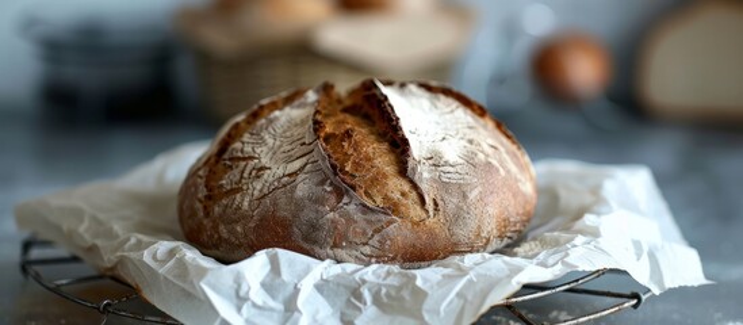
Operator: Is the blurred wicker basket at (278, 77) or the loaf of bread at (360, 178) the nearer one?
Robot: the loaf of bread
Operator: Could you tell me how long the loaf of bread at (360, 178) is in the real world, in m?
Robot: 0.22 m
